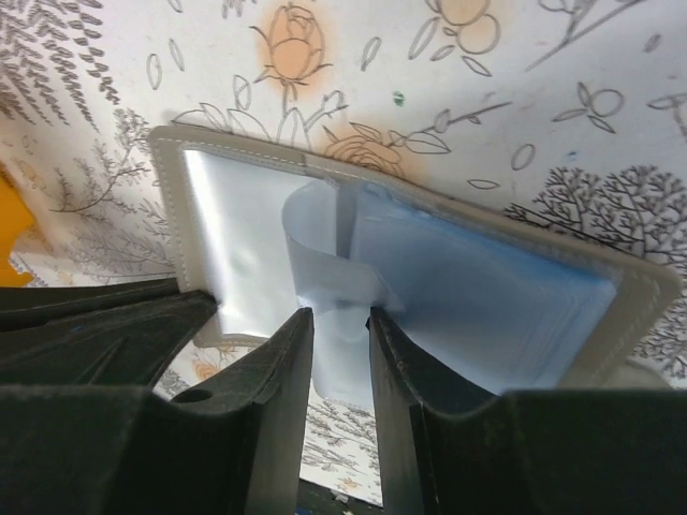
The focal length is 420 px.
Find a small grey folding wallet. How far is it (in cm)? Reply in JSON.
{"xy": [282, 230], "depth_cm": 14.5}
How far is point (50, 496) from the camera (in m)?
0.029
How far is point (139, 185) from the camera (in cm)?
17.9
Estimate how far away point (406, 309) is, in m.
0.142
